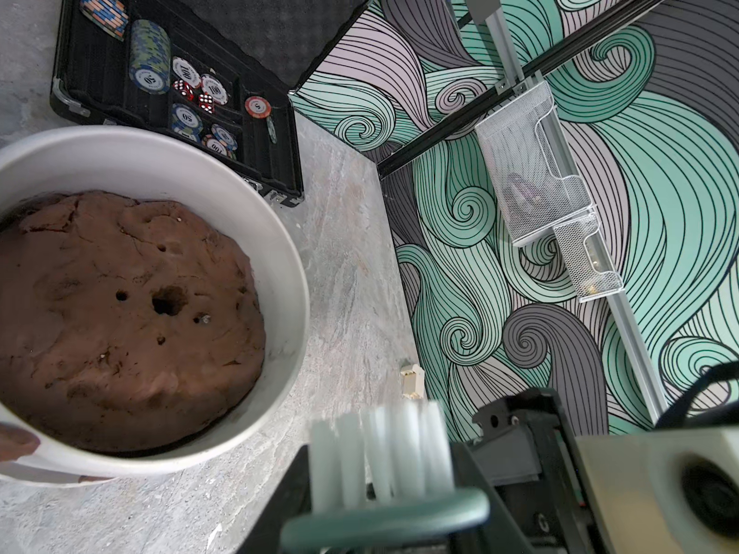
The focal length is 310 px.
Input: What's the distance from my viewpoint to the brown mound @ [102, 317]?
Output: Its depth is about 8.4 in.
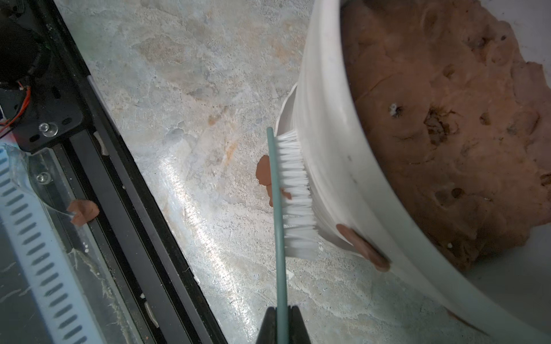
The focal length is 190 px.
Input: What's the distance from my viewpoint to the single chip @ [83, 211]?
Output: Its depth is about 8.1 in.
